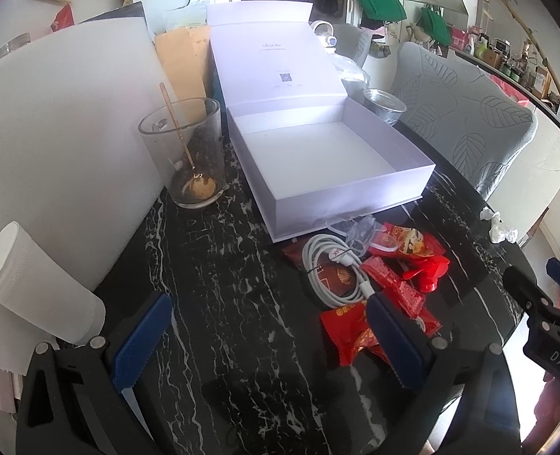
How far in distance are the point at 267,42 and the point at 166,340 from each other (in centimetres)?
49.2

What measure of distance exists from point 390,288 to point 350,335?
6.4 centimetres

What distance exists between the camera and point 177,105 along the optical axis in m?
0.226

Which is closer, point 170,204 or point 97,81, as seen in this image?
point 97,81

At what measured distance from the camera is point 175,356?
161 mm

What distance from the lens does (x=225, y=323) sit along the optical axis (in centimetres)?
18.4

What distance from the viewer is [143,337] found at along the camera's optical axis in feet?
0.242

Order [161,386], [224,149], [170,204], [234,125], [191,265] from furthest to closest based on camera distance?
[224,149]
[234,125]
[170,204]
[191,265]
[161,386]

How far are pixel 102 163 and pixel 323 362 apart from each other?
280 millimetres

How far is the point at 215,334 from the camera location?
17.7 cm

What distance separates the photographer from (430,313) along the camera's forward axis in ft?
0.598

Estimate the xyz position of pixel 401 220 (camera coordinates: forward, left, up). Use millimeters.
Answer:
(262, -151, 8)

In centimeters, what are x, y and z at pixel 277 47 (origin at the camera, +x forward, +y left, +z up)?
(34.5, 0.0, 34.0)

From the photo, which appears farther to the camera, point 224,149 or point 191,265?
point 224,149

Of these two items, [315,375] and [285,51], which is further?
[285,51]

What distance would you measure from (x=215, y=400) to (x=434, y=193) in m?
0.376

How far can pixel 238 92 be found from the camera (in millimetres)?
324

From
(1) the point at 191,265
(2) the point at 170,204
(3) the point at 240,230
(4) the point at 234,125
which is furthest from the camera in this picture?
(4) the point at 234,125

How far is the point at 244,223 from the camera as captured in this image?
0.254 metres

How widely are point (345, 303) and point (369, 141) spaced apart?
28.8 cm

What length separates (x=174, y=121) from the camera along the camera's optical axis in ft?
0.744

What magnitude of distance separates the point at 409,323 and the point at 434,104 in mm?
625

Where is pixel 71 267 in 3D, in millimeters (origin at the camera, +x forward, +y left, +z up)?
(153, 198, -40)
